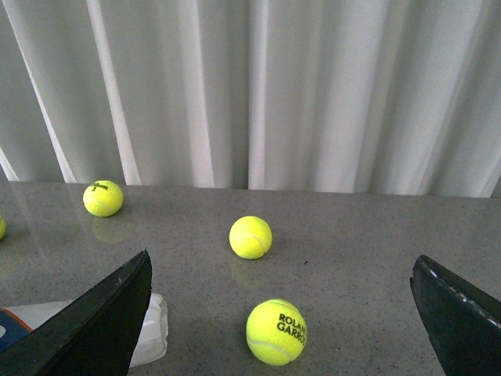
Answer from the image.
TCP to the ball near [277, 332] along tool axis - 13.5 cm
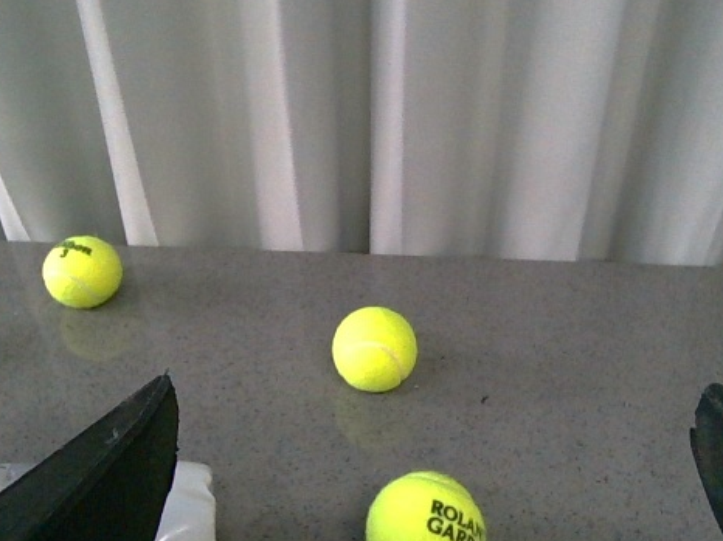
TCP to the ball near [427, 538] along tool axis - 13.4 cm
